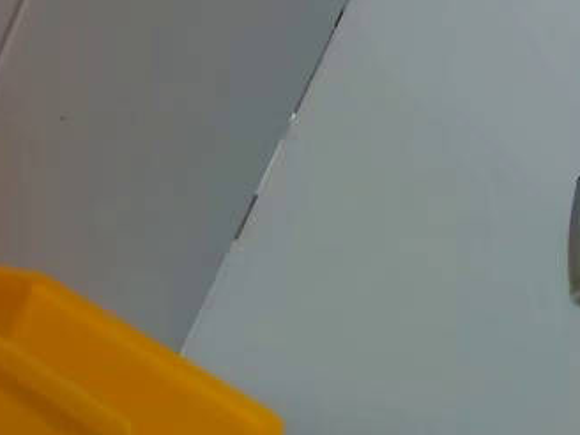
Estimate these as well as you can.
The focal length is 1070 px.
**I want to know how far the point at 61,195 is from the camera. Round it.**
It's roughly 68 centimetres from the lens.

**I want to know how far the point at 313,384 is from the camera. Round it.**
It's roughly 96 centimetres from the lens.

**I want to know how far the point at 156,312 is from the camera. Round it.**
It's roughly 88 centimetres from the lens.

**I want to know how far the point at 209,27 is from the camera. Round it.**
It's roughly 76 centimetres from the lens.

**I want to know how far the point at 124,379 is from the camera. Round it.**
It's roughly 60 centimetres from the lens.

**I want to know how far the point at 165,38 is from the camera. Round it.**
It's roughly 71 centimetres from the lens.

